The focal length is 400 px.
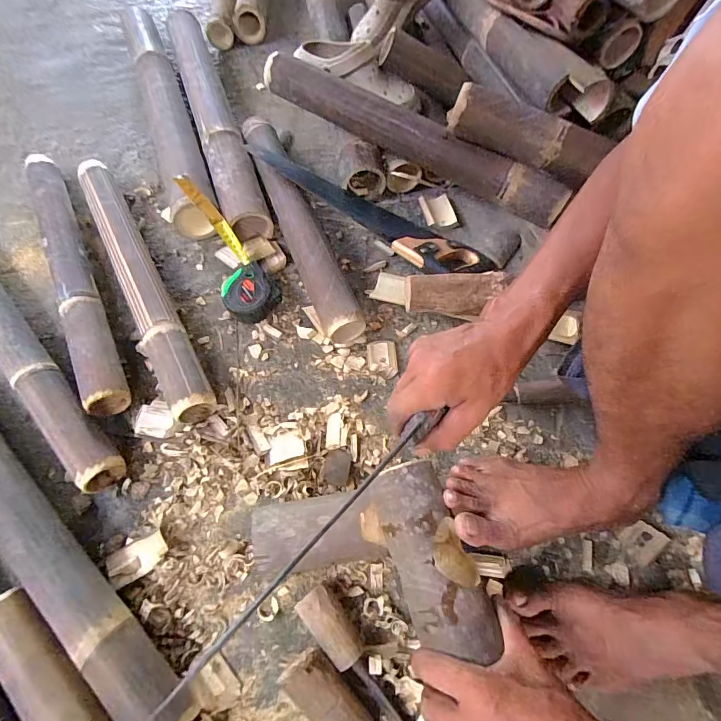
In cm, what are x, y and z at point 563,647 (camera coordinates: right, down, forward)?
(21.7, 30.7, 43.2)

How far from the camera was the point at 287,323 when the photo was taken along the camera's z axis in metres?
0.64

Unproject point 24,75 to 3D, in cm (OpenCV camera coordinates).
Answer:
(-73.2, -62.1, 88.0)

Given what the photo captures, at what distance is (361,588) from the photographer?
1.557 feet

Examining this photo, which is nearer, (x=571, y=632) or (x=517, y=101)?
(x=571, y=632)

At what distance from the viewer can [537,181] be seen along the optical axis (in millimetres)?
612

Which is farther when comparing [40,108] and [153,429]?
[40,108]

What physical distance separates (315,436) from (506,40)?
686mm

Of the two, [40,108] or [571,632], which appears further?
[40,108]

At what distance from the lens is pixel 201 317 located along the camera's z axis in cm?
63.5

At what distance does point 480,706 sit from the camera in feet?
1.01

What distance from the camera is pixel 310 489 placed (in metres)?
0.51

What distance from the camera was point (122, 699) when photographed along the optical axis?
1.229ft

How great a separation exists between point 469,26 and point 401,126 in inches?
10.25

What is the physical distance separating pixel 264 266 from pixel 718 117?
609 millimetres

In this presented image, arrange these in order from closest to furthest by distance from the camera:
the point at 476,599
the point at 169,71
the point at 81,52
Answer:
the point at 476,599
the point at 169,71
the point at 81,52

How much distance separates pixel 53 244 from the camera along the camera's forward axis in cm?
62.4

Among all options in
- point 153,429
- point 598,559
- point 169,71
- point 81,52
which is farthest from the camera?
point 81,52

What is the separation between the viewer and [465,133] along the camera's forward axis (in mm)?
612

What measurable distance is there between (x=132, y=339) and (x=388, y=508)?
1.516 feet

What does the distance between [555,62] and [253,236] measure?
52.5cm

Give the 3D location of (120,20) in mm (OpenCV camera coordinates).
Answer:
(-575, -815, 968)

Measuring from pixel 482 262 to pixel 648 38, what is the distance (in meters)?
0.42
